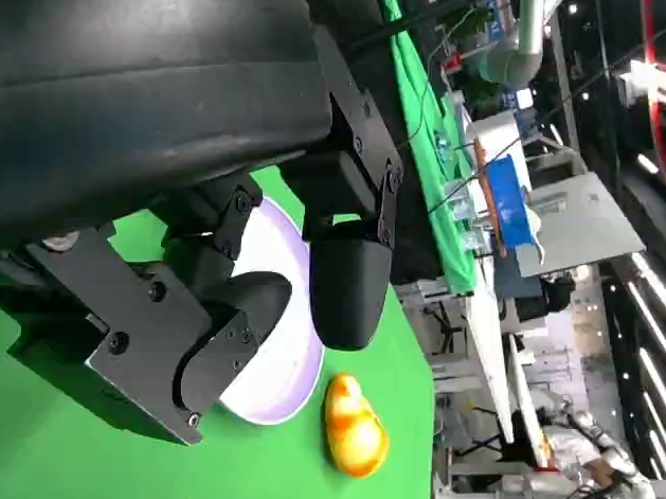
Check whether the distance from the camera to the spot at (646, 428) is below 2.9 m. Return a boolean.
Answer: False
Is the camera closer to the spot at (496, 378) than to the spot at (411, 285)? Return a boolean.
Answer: False
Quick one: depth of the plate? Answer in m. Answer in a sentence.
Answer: The photo places the plate at a depth of 0.37 m.
